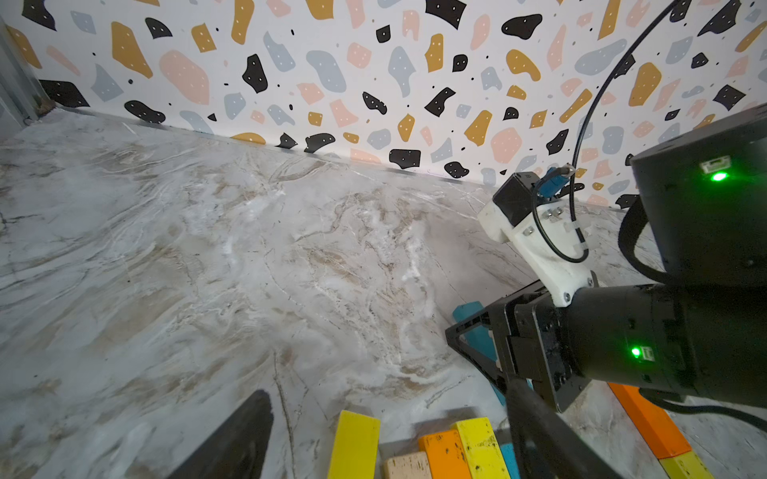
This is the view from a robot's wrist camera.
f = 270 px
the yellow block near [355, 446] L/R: left
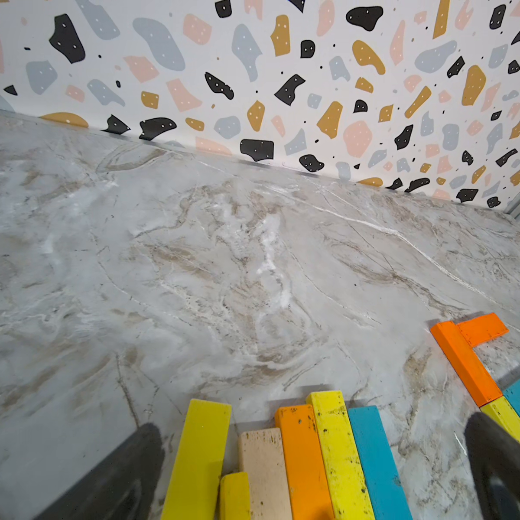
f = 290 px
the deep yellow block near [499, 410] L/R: right
